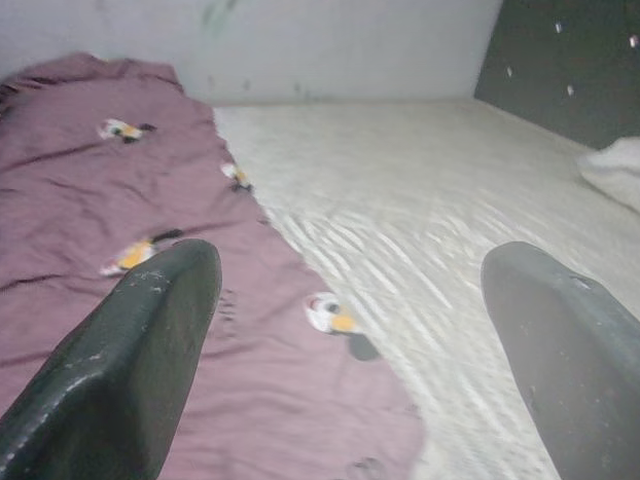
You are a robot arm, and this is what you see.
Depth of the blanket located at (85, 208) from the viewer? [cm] 74.4 centimeters
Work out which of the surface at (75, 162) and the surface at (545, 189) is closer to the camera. The surface at (75, 162)
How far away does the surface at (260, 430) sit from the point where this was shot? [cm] 43.7 centimeters
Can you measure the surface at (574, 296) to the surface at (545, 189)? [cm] 117.8 centimeters
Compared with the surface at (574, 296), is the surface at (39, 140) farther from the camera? Yes
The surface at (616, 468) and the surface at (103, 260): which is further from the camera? The surface at (103, 260)
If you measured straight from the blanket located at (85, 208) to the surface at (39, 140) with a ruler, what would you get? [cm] 26.9 centimeters
